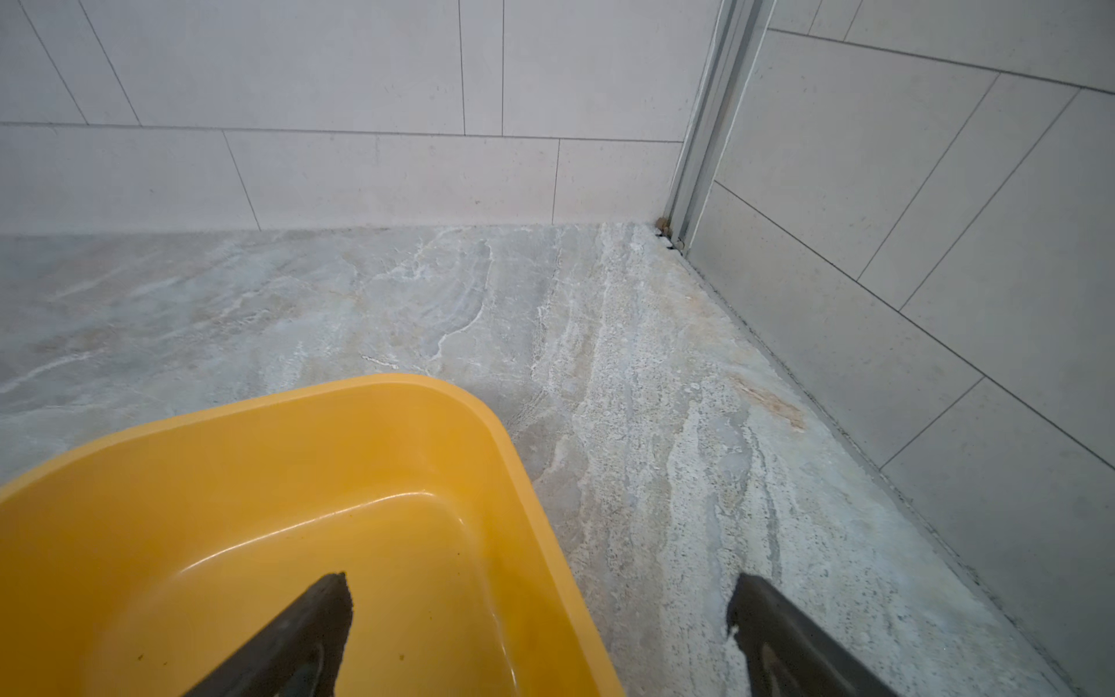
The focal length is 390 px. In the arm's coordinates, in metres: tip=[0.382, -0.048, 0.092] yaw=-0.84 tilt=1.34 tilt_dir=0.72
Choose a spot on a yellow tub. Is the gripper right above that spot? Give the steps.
Yellow tub: at (272, 482)
Where the gripper would land: (523, 682)
Gap right in the image ~ -0.107 m
Gap up in the image ~ 0.061 m
Image right, in the arm's axes = (cos(yaw), sin(yaw)) = (cos(-0.84), sin(-0.84)) = (0.667, -0.745)
Image up, in the arm's axes = (-sin(yaw), cos(yaw)) = (0.745, 0.667)
Move = gap right * image right + gap up * image up = -0.107 * (0.667, -0.745) + 0.061 * (0.745, 0.667) = (-0.026, 0.120) m
Goal = tip + move = (0.382, -0.048) + (-0.026, 0.120) = (0.356, 0.072) m
Length of the move = sqrt((-0.026)**2 + 0.120**2) = 0.123 m
Lined up (within 0.02 m)? 0.123 >= 0.02, so no
